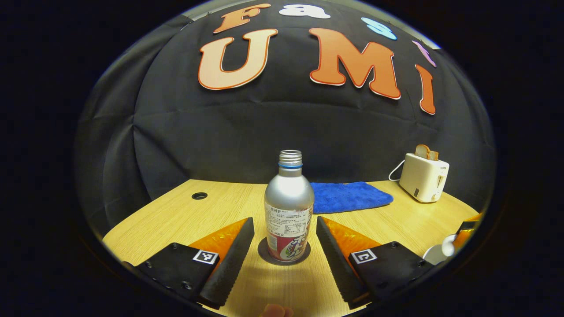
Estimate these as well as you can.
1. Please report the distance between the lens and the dark round coaster near (x=269, y=257).
(A) 376 mm
(B) 177 mm
(C) 83 mm
(B) 177 mm
2. Tell me the distance from the viewpoint to point (x=289, y=196).
(A) 267 mm
(B) 138 mm
(B) 138 mm
3. Can you see whether point (x=281, y=188) or point (x=244, y=78) is farther from the camera?
(A) point (x=244, y=78)
(B) point (x=281, y=188)
(A) point (x=244, y=78)
4. Tell me which of point (x=205, y=196) and point (x=330, y=259) sits nearer to the lens.
(A) point (x=330, y=259)
(B) point (x=205, y=196)
(A) point (x=330, y=259)
5. Please give distance of point (x=205, y=196) from the dark round coaster near (x=269, y=257).
(A) 298 mm
(B) 638 mm
(C) 65 mm
(D) 139 mm
(A) 298 mm
6. What depth would a depth sensor at the camera report for point (x=229, y=193)?
(A) 207 mm
(B) 408 mm
(B) 408 mm
7. How far from the camera would you say point (x=249, y=100) is?
(A) 878 mm
(B) 410 mm
(B) 410 mm
